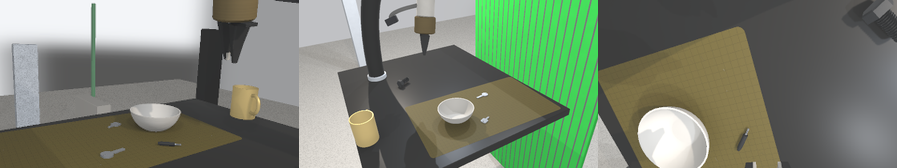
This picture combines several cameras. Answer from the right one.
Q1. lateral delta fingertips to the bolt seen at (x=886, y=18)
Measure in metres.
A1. right by 0.155 metres

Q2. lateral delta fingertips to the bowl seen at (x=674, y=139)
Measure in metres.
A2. left by 0.157 metres

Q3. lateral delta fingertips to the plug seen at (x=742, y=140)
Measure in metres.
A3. left by 0.024 metres

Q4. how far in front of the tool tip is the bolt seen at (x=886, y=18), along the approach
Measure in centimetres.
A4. 15.6 centimetres

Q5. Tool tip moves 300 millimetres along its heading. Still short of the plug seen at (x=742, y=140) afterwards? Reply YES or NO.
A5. NO

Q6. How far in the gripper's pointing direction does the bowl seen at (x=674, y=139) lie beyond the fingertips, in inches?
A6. 7.7 inches

